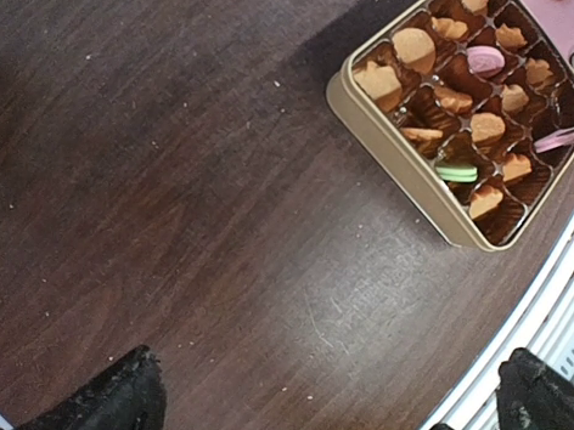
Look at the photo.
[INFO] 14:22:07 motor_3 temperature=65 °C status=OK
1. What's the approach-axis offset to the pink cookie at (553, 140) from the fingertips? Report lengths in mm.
around 220 millimetres
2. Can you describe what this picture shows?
A gold-rimmed tin with a divided brown tray of tan, pink and green pieces sits on a dark wood-look surface, with dark gripper tips at the lower corners.
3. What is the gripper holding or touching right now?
Nothing that can be seen.
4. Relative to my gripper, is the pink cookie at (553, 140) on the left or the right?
right
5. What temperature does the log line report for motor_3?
The log line reports 65 °C for motor_3.
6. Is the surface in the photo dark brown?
Yes, dark brown.
